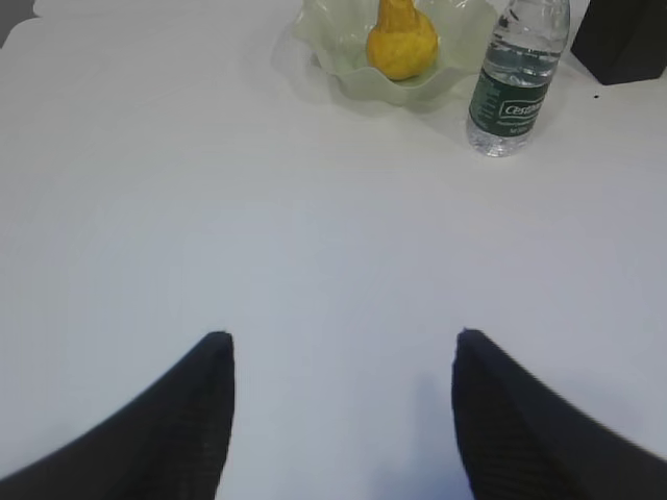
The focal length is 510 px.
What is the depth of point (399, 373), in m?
0.353
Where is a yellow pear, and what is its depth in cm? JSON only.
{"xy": [401, 44], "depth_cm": 51.9}
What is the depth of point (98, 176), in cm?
46.6
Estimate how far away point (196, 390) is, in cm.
9.2
